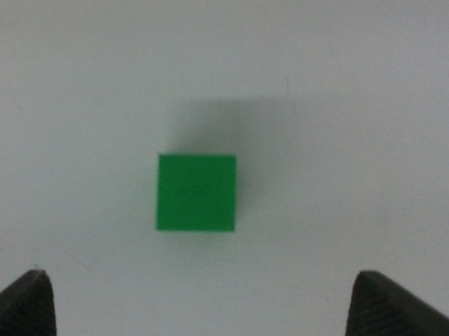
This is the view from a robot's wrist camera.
Query: More than 3 centimetres wide: is that true of the green cube? (yes/no)
Result: yes
